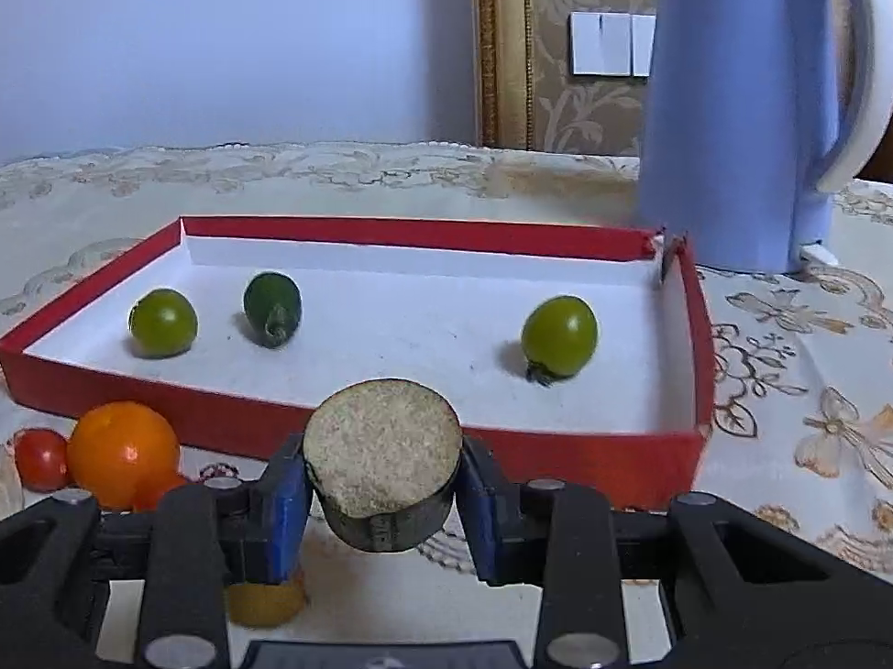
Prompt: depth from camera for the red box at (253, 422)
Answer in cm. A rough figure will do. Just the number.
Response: 25

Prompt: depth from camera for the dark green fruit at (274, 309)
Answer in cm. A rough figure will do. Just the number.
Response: 34

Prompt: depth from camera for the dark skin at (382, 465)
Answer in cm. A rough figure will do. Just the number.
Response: 12

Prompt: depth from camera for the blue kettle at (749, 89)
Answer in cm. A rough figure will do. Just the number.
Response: 36

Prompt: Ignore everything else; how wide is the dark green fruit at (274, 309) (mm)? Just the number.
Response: 30

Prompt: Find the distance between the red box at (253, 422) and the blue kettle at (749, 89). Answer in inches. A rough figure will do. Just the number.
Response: 13

